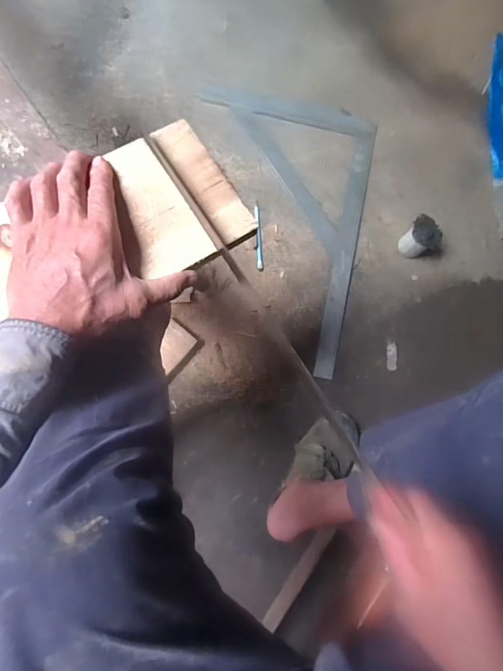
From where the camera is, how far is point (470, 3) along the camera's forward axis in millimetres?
991

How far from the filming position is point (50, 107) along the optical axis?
0.882m

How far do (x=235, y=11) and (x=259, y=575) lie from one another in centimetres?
122.0

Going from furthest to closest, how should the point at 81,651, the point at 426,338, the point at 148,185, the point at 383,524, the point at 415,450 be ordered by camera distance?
the point at 426,338 > the point at 415,450 > the point at 148,185 > the point at 383,524 > the point at 81,651

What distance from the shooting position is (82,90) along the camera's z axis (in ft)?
2.961

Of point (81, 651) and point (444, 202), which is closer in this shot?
point (81, 651)

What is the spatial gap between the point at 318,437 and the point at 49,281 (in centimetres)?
59.7

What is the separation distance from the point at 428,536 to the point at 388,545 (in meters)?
0.029

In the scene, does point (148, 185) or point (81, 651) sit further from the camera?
point (148, 185)

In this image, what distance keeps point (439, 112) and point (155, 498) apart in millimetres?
1030

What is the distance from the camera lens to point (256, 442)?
0.826 m

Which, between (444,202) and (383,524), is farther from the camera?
(444,202)

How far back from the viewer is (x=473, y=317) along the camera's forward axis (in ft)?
2.987

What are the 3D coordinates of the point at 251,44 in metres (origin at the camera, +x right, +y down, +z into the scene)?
(0.001, -0.662, 0.922)

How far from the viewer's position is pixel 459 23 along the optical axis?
0.976 m

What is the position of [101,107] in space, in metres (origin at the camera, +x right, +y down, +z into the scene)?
(-0.336, -0.511, 0.906)

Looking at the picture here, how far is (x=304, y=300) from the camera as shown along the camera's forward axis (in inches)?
34.29

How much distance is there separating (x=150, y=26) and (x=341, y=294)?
0.756 m

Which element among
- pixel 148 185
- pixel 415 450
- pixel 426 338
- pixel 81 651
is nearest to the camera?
pixel 81 651

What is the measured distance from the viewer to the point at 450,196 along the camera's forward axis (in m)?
0.916

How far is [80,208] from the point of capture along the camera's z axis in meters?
0.328

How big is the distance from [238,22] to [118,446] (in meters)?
1.033

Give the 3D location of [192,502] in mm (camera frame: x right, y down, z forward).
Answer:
(-113, 318, 772)
